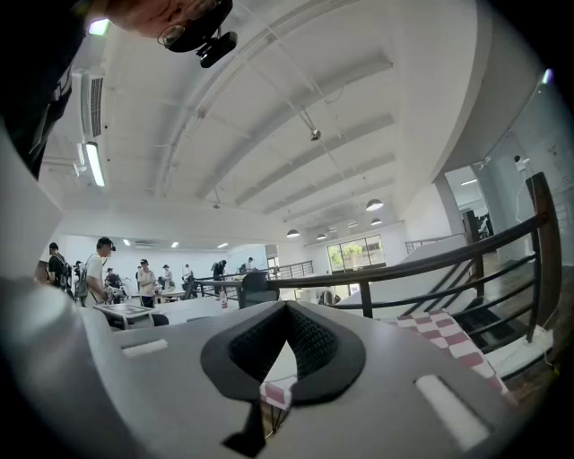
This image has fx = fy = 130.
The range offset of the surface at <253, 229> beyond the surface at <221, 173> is 1.86 m.
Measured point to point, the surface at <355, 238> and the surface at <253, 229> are 4.06 m apart.
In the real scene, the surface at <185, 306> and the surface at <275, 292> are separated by 1.25 m, point to point.
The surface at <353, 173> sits 3.67 m from the camera.
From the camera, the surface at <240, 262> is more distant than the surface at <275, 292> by 4.17 m.
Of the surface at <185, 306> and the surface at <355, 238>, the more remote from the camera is the surface at <355, 238>.
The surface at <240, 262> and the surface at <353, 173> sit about 5.12 m from each other.
